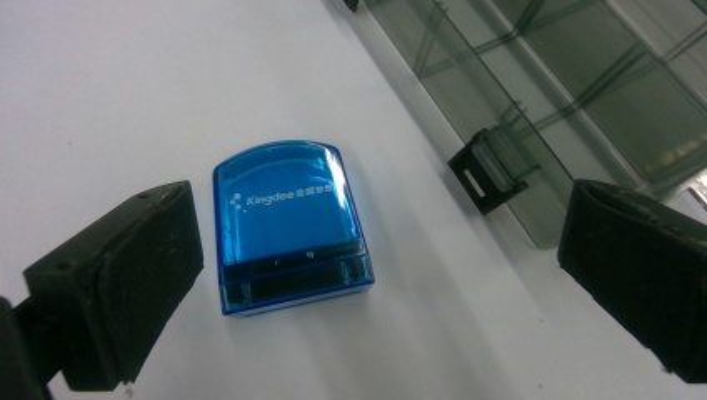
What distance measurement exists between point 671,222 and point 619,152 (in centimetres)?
12.1

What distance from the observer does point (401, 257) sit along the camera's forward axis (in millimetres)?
141

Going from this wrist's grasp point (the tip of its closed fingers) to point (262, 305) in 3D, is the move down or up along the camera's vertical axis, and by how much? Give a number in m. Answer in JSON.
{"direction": "down", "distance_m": 0.027}

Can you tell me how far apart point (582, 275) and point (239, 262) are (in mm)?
97

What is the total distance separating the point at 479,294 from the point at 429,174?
0.171 feet

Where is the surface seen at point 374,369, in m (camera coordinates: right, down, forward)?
(0.008, 0.059, 0.127)

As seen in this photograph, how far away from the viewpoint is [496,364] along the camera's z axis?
13.0 cm

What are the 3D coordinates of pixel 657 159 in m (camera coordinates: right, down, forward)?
(0.127, -0.017, 0.150)

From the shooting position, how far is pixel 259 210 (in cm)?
12.6

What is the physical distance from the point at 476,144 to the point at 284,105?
8.4 centimetres

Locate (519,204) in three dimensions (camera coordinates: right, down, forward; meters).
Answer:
(0.066, 0.002, 0.143)

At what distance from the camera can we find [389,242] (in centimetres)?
14.3

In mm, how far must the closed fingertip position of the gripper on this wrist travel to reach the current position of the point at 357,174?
44

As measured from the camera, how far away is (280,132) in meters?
0.16

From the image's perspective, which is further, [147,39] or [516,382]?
[147,39]

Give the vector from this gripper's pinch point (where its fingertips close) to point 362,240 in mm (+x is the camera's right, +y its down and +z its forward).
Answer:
(-5, 8, 12)

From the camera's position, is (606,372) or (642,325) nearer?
(642,325)

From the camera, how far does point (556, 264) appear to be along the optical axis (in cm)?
14.5

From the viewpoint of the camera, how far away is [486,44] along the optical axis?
18.1cm

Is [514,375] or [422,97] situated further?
[422,97]

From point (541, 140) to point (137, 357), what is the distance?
0.405ft

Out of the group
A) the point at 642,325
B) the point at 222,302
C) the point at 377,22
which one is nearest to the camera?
the point at 642,325

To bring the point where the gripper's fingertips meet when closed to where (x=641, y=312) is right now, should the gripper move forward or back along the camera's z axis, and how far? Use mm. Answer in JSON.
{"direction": "back", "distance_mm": 44}

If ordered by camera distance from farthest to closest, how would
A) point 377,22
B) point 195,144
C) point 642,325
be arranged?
point 377,22 → point 195,144 → point 642,325

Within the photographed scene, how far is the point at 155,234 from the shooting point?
0.228ft

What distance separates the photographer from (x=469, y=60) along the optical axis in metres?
0.13

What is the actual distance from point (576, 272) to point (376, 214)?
0.08 metres
